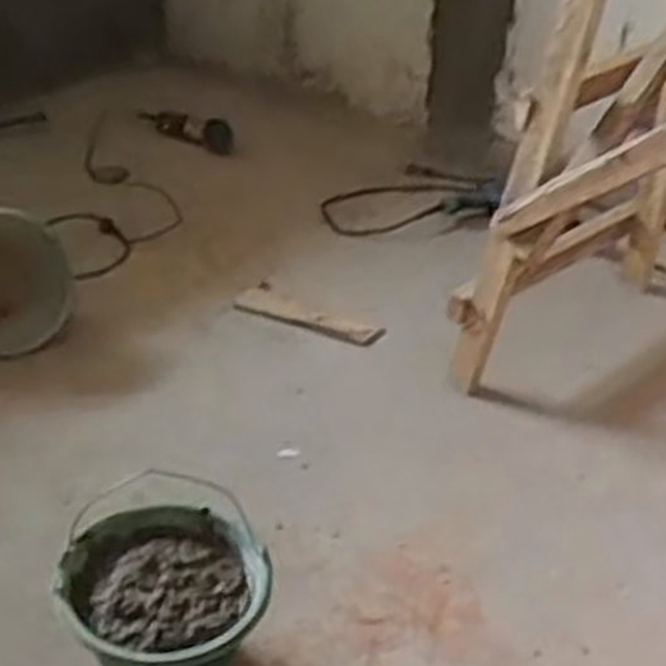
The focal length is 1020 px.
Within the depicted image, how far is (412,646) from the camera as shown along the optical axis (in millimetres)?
1365

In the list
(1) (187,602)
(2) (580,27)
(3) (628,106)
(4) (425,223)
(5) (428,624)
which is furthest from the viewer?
(4) (425,223)

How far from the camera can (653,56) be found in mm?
1792

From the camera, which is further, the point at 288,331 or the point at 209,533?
the point at 288,331

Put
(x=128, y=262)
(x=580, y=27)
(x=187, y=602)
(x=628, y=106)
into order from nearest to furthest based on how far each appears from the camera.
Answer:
(x=187, y=602)
(x=580, y=27)
(x=628, y=106)
(x=128, y=262)

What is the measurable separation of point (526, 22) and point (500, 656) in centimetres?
176.2

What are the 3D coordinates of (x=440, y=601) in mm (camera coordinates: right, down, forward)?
(154, 385, 1444)

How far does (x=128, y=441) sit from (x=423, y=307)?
650 millimetres

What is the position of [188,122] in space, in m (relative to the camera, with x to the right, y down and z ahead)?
(-0.346, -0.500, 2.510)

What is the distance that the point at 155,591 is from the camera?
1.218 m

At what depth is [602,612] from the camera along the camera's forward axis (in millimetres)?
1440

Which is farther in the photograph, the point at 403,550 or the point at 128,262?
the point at 128,262

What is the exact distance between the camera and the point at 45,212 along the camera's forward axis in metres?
2.112

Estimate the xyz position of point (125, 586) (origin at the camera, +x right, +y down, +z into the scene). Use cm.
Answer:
(-25.2, 30.7, 121.9)

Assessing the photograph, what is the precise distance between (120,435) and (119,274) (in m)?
0.447

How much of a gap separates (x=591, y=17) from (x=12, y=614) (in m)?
1.224

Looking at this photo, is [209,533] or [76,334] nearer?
[209,533]

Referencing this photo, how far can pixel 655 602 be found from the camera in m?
1.450

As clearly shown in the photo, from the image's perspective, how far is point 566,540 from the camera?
1.557m

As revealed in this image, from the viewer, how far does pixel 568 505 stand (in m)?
1.623

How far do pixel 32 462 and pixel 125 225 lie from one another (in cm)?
72.1

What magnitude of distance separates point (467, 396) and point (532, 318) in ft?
1.141

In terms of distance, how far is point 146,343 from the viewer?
187.1cm
